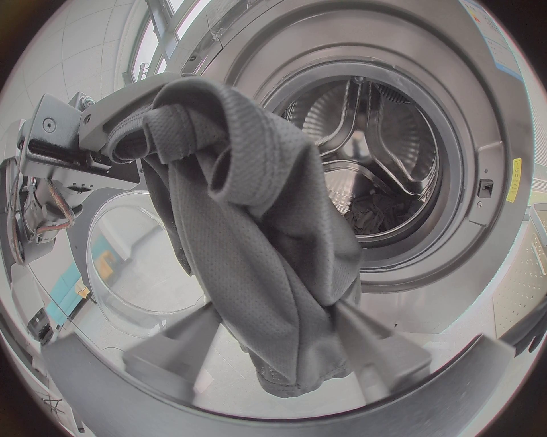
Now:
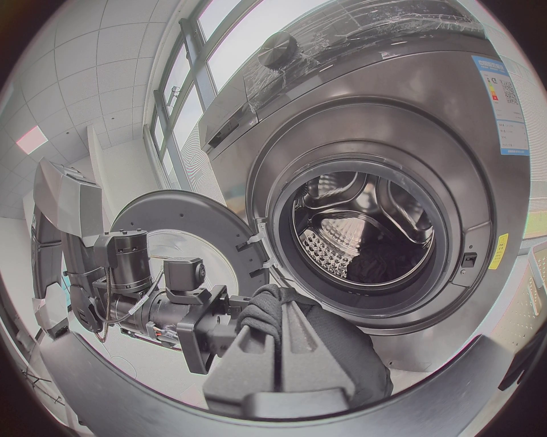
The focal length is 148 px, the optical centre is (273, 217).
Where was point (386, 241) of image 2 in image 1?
[380, 193]
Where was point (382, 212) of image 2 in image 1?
[374, 160]
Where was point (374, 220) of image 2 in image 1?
[365, 170]
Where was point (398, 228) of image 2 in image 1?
[393, 179]
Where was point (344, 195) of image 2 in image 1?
[331, 144]
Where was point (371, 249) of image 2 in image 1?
[364, 200]
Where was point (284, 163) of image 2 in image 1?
[254, 87]
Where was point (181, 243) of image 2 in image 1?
[145, 205]
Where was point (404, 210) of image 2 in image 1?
[397, 158]
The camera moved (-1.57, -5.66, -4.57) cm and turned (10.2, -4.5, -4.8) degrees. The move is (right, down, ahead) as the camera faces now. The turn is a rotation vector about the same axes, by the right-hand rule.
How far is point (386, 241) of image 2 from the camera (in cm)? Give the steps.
Same point in image 1: (380, 193)
Lens distortion: too large to triangulate
Depth by eye: about 42.7 cm
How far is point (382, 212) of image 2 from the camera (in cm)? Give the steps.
Same point in image 1: (374, 160)
Lens distortion: too large to triangulate
Depth by eye: about 39.8 cm
